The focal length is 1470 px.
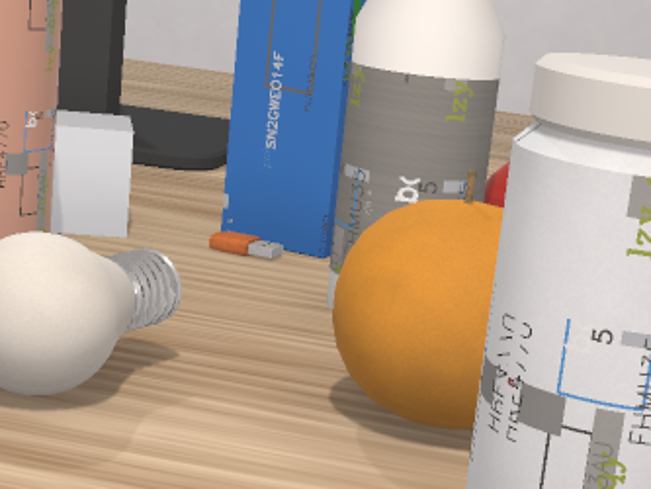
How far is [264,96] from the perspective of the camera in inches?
26.59

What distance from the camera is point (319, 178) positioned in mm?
669

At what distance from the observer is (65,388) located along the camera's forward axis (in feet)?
1.455

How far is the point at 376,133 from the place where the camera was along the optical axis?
56.0 cm
